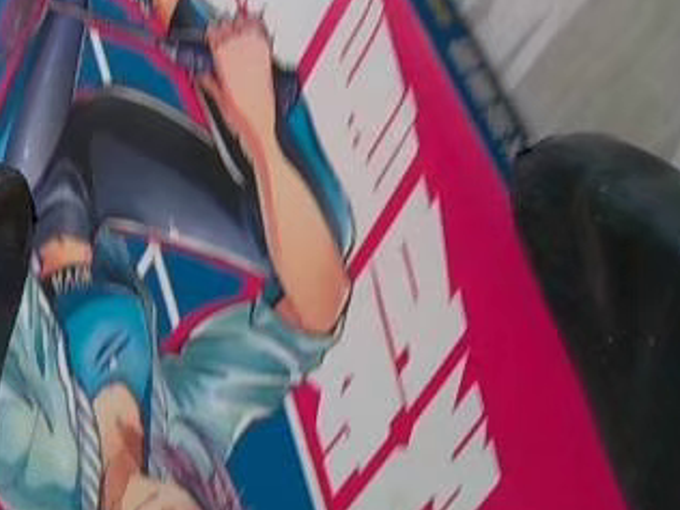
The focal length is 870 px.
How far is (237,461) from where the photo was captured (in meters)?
0.138

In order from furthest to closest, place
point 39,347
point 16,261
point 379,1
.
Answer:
point 39,347 → point 379,1 → point 16,261

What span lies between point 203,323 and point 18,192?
5.6 centimetres

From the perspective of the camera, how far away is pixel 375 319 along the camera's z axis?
0.404 feet

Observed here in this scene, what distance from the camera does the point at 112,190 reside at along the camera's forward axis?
6.45 inches

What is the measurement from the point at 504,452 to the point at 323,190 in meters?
0.046

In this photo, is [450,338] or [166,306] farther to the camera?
[166,306]

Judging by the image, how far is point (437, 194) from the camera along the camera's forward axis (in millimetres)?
119

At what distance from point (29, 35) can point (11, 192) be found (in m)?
0.116

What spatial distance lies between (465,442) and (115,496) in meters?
0.073

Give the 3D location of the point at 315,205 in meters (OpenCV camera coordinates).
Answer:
(-0.004, -0.008, 0.132)

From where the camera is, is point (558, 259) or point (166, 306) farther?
point (166, 306)

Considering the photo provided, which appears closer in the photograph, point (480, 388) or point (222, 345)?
point (480, 388)

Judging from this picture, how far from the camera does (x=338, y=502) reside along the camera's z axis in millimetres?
126

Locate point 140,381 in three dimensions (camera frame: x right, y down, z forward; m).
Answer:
(-0.036, 0.023, 0.154)

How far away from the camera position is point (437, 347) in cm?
11.6

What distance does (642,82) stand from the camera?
4.28 inches

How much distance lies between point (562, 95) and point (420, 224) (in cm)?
2.5

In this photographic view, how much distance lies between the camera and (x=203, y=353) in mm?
144

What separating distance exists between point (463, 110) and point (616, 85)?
0.020m

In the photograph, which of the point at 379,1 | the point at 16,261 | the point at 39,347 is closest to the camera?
the point at 16,261

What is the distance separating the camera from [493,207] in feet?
0.375

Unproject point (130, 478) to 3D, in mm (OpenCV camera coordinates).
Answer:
(-38, 39, 153)
